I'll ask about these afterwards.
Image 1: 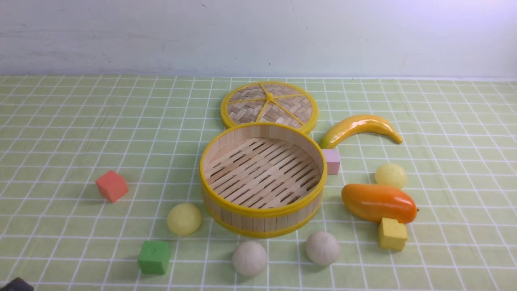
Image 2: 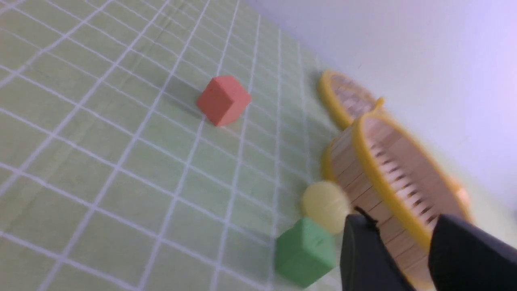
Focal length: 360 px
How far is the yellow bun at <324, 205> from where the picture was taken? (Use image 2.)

Around 35.9 centimeters.

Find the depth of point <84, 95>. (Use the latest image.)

Around 28.8 centimeters.

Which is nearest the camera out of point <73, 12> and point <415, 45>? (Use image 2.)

Point <73, 12>.

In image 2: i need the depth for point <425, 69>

Around 79.4 centimeters.

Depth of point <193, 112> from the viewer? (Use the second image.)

Around 36.6 centimeters.

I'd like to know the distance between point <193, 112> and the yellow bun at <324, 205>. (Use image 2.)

Around 16.0 centimeters.

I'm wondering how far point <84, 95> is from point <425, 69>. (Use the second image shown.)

Around 72.0 centimeters.

